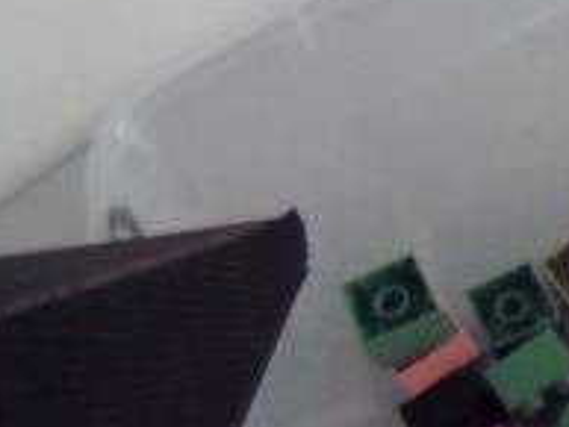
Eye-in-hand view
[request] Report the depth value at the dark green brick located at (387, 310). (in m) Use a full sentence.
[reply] In camera coordinates, the dark green brick located at (387, 310) has a depth of 0.241 m.
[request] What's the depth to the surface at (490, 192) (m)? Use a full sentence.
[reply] The surface at (490, 192) appears at a camera distance of 0.224 m.
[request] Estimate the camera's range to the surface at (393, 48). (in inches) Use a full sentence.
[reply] The surface at (393, 48) appears at a camera distance of 6.6 in.
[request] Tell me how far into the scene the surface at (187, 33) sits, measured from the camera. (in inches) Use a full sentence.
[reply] From where the picture was taken, the surface at (187, 33) is about 18.2 in away.
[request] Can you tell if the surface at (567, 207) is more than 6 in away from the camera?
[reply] Yes
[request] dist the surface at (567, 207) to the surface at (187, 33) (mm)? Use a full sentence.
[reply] The segment joining the surface at (567, 207) and the surface at (187, 33) has a length of 306 mm.
